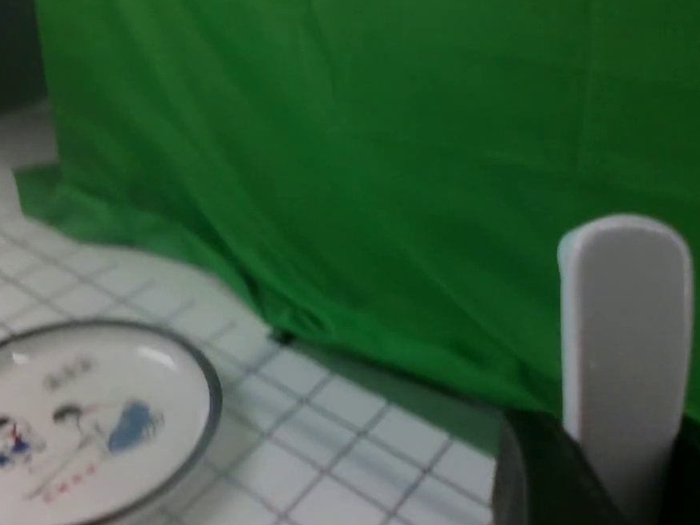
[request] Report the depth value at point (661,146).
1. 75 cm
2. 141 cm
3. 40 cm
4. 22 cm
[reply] 3
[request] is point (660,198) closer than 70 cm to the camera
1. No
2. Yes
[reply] 2
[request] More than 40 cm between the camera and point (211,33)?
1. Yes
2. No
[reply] 1
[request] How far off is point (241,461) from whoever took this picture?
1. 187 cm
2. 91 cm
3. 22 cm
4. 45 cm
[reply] 4
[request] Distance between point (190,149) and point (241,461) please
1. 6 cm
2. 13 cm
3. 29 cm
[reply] 3
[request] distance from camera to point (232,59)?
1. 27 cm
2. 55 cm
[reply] 2
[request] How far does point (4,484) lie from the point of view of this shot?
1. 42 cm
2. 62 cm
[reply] 1
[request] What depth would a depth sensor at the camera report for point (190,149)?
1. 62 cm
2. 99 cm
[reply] 1
